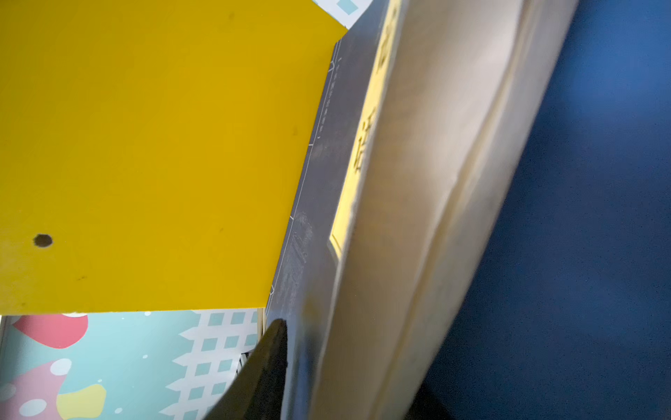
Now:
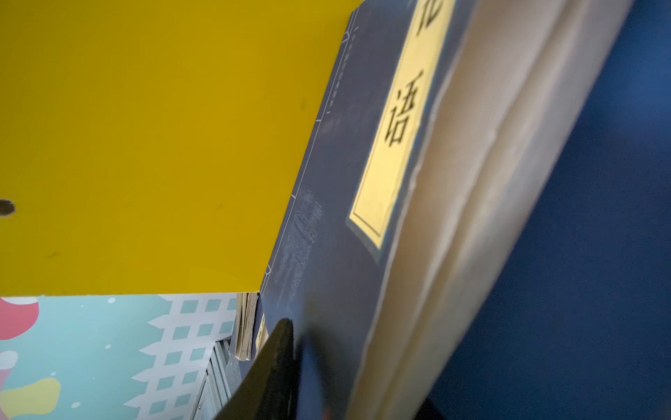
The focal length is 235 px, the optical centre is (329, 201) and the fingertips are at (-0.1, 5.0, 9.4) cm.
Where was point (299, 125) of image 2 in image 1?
[293, 150]
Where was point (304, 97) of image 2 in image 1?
[295, 125]
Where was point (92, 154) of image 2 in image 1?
[109, 192]
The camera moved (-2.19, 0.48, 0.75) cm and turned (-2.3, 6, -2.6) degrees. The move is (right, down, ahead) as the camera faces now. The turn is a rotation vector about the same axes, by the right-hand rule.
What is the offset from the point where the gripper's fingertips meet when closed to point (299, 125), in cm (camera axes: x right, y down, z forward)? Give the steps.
In image 1: (293, 150)
Lens distortion: small
Without the rotation = (293, 150) rotated by (2.3, -6, 2.6) degrees = (269, 137)
Disparity in x = 269 - 299 = -30 px
Pixels from centre = 269 - 329 = -60 px
Depth = (focal length * move right - pixels from centre * move ahead) / disparity = (235 * (-2.19) - (-60) * 0.75) / (-30) = (-514.65 - (-45)) / (-30) = -469.65 / (-30) = 15.7 cm
Right of the camera ~ -2.0 cm
Down from the camera ~ -4.7 cm
Offset = (right, down, depth) - fingertips = (-2.0, -4.7, 15.7) - (-0.1, 5.0, 9.4) = (-1.9, -9.7, 6.3) cm
Is that point where the fingertips would close? no
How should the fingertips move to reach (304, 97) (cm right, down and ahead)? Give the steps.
In image 1: (295, 125)
Lens distortion: small
Without the rotation = (295, 125) rotated by (2.3, -6, 2.6) degrees = (273, 111)
Disparity in x = 273 - 304 = -31 px
Pixels from centre = 273 - 329 = -56 px
Depth = (focal length * move right - pixels from centre * move ahead) / disparity = (235 * (-2.19) - (-56) * 0.75) / (-31) = (-514.65 - (-42)) / (-31) = -472.65 / (-31) = 15.2 cm
Right of the camera ~ -1.6 cm
Down from the camera ~ -6.3 cm
Offset = (right, down, depth) - fingertips = (-1.6, -6.3, 15.2) - (-0.1, 5.0, 9.4) = (-1.5, -11.3, 5.8) cm
Is that point where the fingertips would close? no
